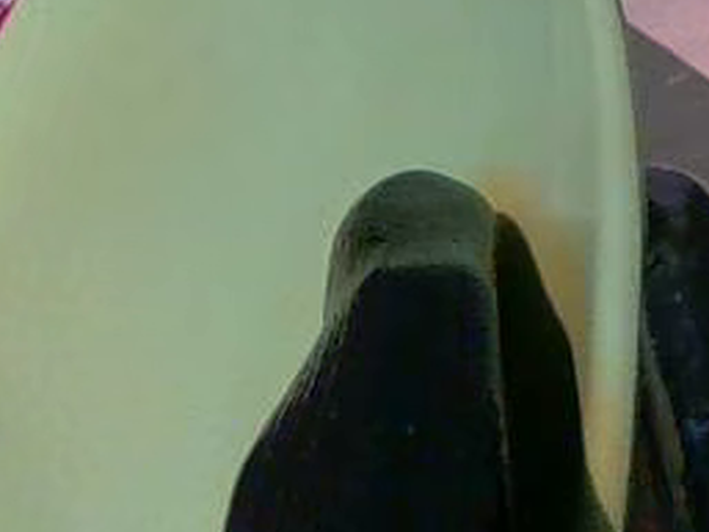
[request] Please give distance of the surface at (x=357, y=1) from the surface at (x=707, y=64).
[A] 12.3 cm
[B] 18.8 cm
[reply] [A]
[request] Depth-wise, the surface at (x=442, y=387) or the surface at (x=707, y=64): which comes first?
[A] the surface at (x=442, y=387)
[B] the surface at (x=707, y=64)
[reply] [A]
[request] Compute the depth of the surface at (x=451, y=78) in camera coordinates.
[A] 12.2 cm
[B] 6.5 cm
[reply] [A]
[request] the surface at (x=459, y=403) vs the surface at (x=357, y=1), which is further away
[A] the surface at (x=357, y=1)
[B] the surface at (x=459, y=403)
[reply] [A]
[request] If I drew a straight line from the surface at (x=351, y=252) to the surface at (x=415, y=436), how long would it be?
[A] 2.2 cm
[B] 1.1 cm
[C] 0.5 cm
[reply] [A]
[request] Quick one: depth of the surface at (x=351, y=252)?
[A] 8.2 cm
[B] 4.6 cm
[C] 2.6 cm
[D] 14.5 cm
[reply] [A]
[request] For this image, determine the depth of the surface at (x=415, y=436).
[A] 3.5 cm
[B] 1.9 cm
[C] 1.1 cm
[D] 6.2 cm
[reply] [D]
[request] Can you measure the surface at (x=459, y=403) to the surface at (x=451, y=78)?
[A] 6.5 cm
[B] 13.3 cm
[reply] [A]
